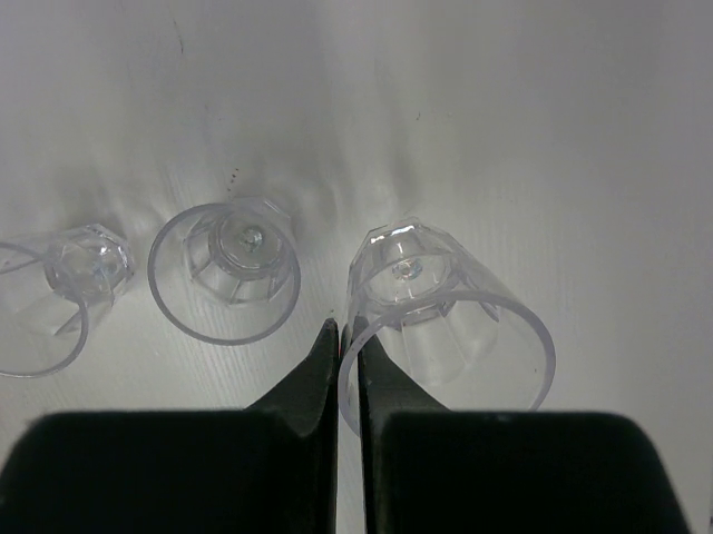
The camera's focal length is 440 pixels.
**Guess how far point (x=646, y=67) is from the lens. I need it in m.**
The camera is 0.237 m from point (x=646, y=67).

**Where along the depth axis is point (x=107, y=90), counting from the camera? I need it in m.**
About 0.225 m from the camera.

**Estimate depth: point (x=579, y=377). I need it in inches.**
Depth: 11.7 in.

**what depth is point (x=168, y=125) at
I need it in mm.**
That's 232 mm.

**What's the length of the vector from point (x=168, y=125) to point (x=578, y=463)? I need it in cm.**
Close to 24.9 cm.

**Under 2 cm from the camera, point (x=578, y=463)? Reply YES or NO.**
NO

